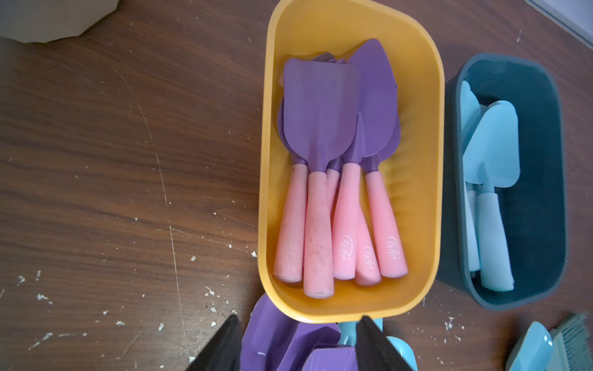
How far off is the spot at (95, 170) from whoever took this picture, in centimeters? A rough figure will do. 18 centimeters
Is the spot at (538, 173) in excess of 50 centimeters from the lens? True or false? false
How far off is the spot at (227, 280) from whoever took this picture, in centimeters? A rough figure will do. 21 centimeters
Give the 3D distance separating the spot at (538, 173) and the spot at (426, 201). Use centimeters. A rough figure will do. 21 centimeters
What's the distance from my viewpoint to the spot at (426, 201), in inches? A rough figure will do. 8 inches
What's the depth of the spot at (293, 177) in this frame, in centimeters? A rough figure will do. 20 centimeters
